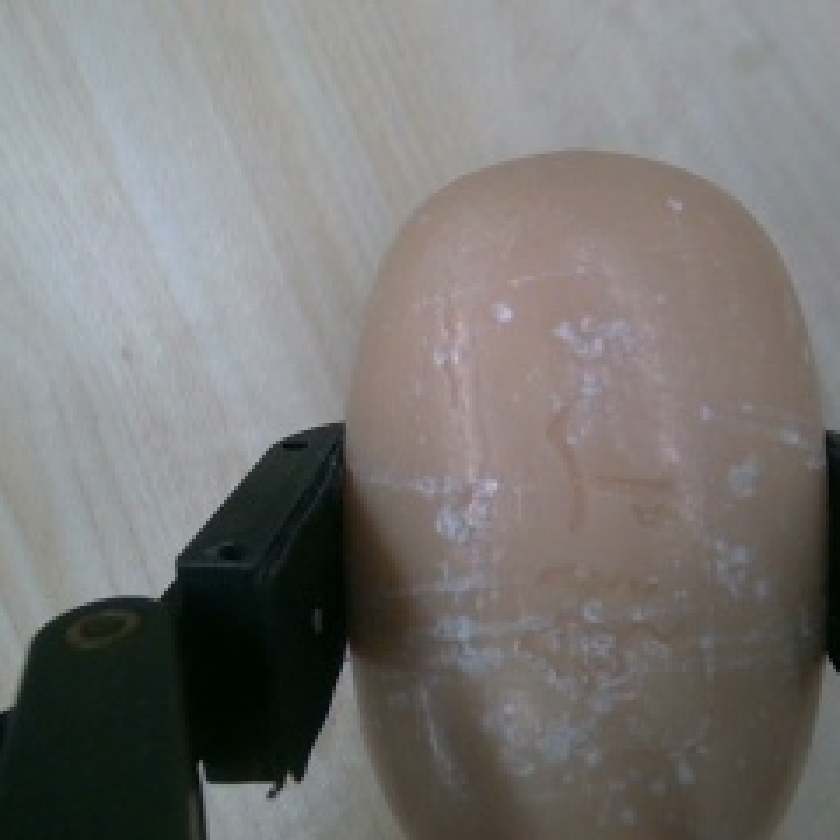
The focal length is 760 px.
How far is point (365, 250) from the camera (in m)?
0.131
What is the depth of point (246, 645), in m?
0.067
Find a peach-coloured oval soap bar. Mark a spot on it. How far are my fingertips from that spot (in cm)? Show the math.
Where the fingertips would meet: at (562, 463), depth ≈ 11.2 cm
Peach-coloured oval soap bar: at (589, 498), depth ≈ 7.2 cm
Forward = object depth - fingertip depth = 7.2 - 11.2 = -4.0 cm
Right of the fingertips ≈ -0.1 cm
Down from the fingertips ≈ 0.1 cm
Straight-line distance = sqrt(forward^2 + right^2 + down^2) = sqrt((-4.0)^2 + (-0.1)^2 + 0.1^2) = 4.0 cm
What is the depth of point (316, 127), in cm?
13.1
